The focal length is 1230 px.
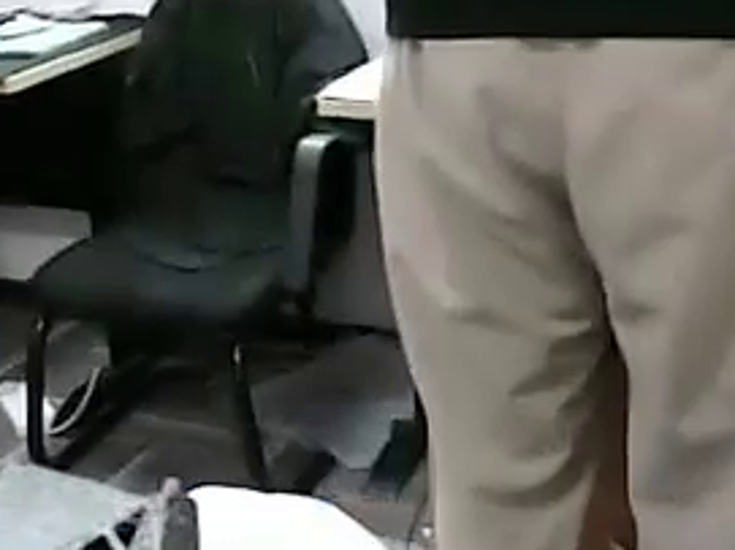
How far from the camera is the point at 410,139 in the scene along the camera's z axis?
34.87 inches

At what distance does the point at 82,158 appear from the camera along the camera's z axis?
2361mm

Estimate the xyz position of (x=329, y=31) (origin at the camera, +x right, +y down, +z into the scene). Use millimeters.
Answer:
(-59, -377, 1917)

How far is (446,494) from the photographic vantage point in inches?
40.26

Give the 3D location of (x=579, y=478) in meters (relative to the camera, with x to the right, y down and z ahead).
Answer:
(0.169, 0.164, 1.008)

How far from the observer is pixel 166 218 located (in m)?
1.974

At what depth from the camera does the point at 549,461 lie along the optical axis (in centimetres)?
98.3

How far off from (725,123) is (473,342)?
0.842ft

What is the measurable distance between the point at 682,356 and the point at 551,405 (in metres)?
0.138

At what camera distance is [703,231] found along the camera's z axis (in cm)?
79.5

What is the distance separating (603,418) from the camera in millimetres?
1005

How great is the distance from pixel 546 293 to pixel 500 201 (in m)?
0.085

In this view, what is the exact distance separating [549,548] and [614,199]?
0.345 metres

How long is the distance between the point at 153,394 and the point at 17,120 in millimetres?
632

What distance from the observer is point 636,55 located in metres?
0.767

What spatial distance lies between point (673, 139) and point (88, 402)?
1483mm

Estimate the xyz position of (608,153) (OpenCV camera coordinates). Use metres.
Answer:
(0.151, -0.076, 0.796)

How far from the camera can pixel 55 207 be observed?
2.432 meters
